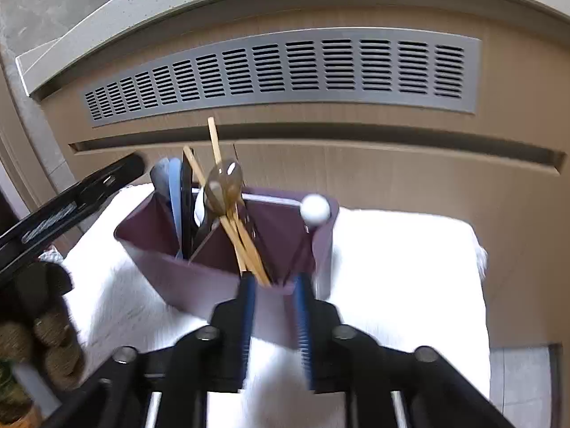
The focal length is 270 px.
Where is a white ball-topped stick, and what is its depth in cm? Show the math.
Pixel: (315, 209)
Opposite edges: (307, 194), (322, 224)
Span in pixels = √((322 − 307)² + (224 − 194)²) = 34 px
Real span ≈ 2.3 cm
Depth = focal length × real span ÷ span in pixels = 270 × 2.3 ÷ 34 = 18.3 cm
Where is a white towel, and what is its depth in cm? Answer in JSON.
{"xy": [410, 285], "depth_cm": 24.4}
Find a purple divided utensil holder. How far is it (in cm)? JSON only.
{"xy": [205, 285], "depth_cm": 18.9}
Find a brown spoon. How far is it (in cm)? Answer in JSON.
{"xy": [225, 182], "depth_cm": 20.9}
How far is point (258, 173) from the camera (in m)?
0.37
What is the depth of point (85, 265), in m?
0.34
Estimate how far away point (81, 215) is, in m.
0.13
